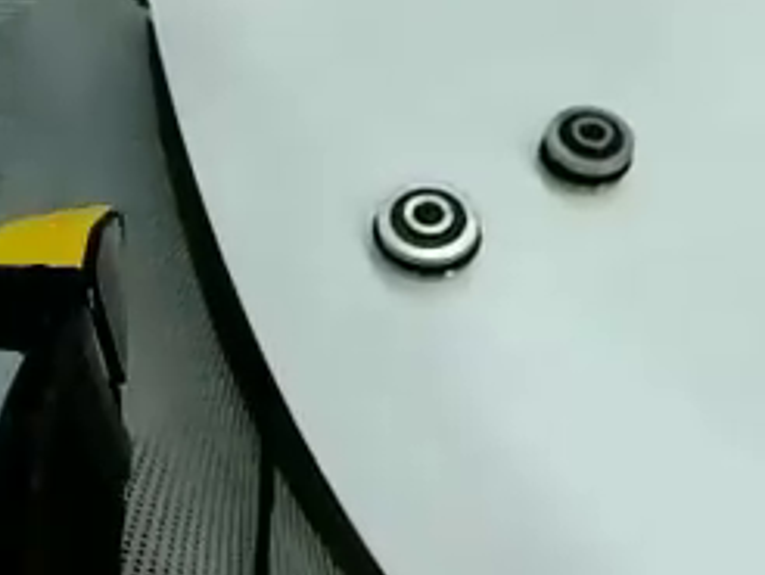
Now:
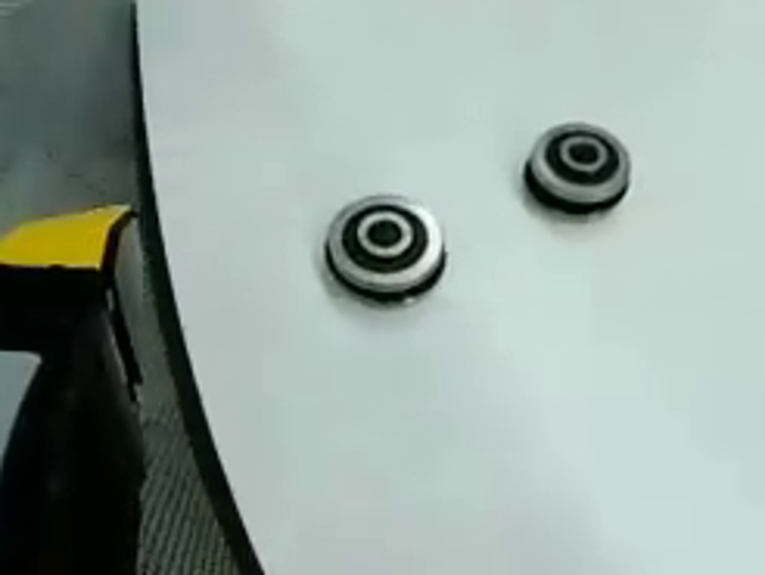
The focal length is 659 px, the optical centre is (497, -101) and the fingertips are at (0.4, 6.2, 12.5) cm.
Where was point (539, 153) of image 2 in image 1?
[552, 133]
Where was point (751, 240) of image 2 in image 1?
[745, 206]
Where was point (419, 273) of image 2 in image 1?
[460, 249]
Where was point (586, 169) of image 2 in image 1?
[595, 145]
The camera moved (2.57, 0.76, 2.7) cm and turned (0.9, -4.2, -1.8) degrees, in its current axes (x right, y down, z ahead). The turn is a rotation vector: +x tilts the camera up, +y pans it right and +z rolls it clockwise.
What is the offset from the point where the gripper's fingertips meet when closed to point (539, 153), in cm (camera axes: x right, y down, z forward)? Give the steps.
Match in image 1: (552, 133)
Lens distortion: small
With the camera's turn undone = (552, 133) rotated by (-0.9, 4.2, 1.8) degrees = (594, 149)
Parallax in x = 594 - 539 = 55 px
Pixels from centre = 594 - 497 = 97 px
Depth = (focal length * move right - pixels from centre * move ahead) / parallax = (659 * 2.57 - 97 * 2.7) / 55 = (1693.63 - 261.9) / 55 = 1431.73 / 55 = 26.0 cm
Right of the camera ~ 1.7 cm
Down from the camera ~ 10.6 cm
From the fingertips = (right, down, depth) - fingertips = (1.7, 10.6, 26.0) - (0.4, 6.2, 12.5) = (1.3, 4.4, 13.5) cm
Would the fingertips close on that exact spot? no
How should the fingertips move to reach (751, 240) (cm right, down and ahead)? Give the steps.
Match in image 1: (745, 206)
Lens distortion: too large to triangulate
Depth by eye ~ 23.8 cm
Right of the camera ~ 10.8 cm
Down from the camera ~ 14.5 cm
From the fingertips = (right, down, depth) - fingertips = (10.8, 14.5, 23.8) - (0.4, 6.2, 12.5) = (10.4, 8.3, 11.3) cm
Would the fingertips close on that exact spot? no
